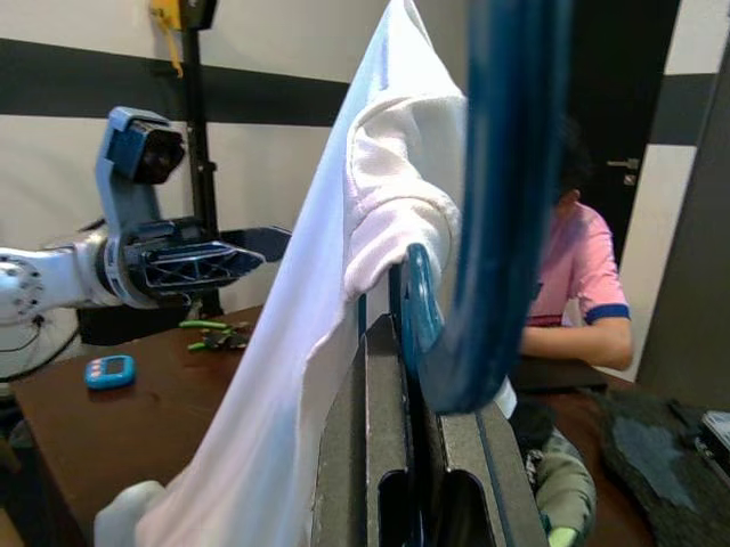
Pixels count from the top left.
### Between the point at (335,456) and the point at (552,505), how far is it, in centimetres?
Roughly 42.9 cm

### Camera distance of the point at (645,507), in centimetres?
Roughly 46.6 cm

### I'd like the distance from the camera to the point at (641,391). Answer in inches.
Roughly 27.7 in

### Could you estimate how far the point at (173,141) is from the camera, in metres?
Roughly 0.322 m

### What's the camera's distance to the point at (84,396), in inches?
Roughly 25.8 in

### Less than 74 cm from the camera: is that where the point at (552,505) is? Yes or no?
Yes

